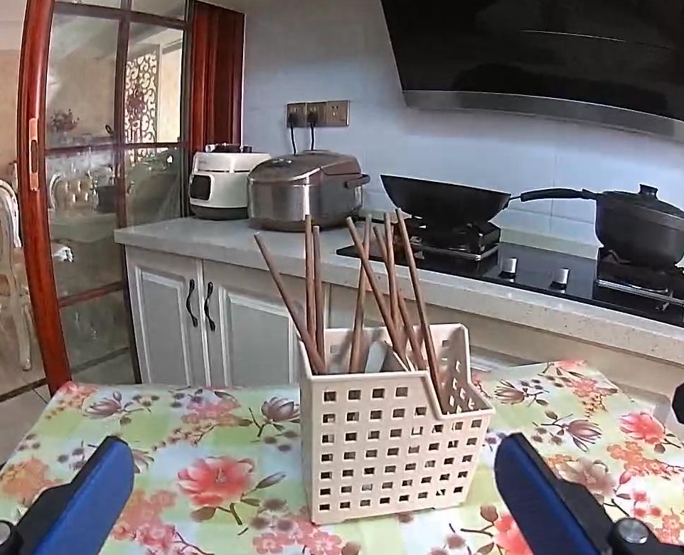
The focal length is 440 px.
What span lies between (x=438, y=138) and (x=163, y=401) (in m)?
1.097

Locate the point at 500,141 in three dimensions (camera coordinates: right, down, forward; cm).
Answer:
(46.3, -40.2, 117.9)

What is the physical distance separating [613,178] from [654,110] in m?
0.246

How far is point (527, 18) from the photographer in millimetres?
861

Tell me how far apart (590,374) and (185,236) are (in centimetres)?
101.1

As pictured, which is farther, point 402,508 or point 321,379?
point 402,508

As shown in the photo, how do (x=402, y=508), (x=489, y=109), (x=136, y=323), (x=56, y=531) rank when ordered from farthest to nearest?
(x=136, y=323) > (x=489, y=109) > (x=402, y=508) > (x=56, y=531)

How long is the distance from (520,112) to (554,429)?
2.903ft

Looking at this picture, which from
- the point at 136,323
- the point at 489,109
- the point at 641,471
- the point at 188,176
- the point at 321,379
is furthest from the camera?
the point at 188,176

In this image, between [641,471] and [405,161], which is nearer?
[641,471]

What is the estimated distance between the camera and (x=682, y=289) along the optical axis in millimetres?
683

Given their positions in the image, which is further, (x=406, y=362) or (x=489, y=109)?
(x=489, y=109)

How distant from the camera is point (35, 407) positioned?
1.570 meters

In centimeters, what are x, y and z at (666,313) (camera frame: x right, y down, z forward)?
(58.8, 4.9, 63.3)

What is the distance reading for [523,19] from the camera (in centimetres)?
86.7

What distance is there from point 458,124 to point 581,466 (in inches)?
42.17

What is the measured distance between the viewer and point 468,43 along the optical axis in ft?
3.225

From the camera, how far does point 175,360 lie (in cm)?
123.9

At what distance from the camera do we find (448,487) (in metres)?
0.338

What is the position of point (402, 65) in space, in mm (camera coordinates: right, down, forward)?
(173, -597, 1121)

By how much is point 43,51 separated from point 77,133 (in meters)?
0.322

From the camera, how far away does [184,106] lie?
1553 millimetres

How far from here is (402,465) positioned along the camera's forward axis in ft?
1.048
